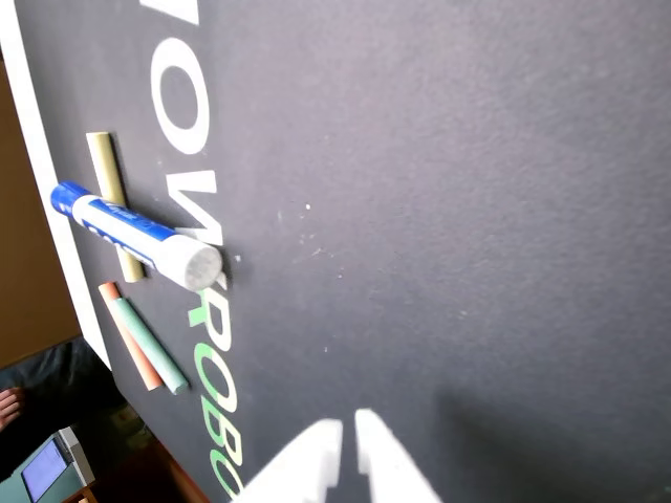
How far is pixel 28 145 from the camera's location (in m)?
0.302

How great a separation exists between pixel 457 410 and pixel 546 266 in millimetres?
46

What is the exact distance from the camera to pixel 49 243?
0.472 meters

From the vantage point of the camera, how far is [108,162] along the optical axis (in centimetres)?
18.5

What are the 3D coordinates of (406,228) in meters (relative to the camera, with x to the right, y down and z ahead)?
(0.017, -0.007, 0.087)

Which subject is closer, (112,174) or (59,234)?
(112,174)

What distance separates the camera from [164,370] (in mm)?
221

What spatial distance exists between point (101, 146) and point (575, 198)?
0.659ft

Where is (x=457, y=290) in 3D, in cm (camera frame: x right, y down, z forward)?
(2.8, 0.8, 8.3)

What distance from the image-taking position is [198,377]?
211 millimetres

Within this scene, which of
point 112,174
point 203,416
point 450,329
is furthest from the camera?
point 203,416

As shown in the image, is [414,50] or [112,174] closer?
[414,50]

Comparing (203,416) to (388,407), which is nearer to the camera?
(388,407)

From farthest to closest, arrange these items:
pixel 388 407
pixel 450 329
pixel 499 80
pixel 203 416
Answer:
pixel 203 416, pixel 388 407, pixel 450 329, pixel 499 80

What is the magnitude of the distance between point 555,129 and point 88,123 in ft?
0.738

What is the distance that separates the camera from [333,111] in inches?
3.54

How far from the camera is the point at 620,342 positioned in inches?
2.57

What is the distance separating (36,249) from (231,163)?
485 millimetres

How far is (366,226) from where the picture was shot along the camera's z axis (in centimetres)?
9.5

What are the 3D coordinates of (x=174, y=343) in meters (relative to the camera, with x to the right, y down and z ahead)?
(-0.095, 0.052, 0.218)

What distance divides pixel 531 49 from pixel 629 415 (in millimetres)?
69

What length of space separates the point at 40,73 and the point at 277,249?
22.9cm

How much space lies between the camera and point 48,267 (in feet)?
1.581
